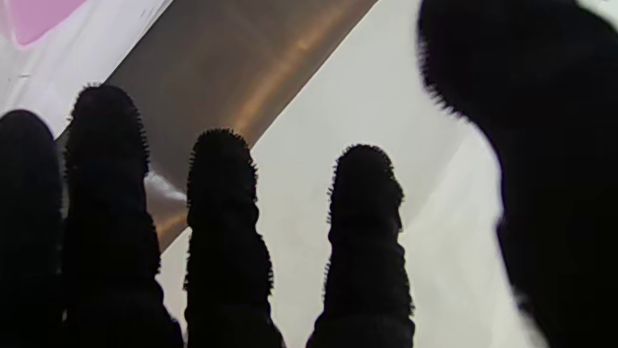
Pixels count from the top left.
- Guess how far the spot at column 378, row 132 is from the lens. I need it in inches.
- 23.2 inches
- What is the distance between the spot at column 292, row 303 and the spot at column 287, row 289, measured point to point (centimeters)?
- 1.6 centimeters
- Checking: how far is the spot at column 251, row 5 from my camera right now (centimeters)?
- 56.6 centimeters
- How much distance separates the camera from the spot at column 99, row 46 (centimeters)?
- 43.4 centimeters
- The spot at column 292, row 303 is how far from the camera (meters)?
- 0.558 meters
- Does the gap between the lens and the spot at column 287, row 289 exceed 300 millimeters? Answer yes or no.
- yes
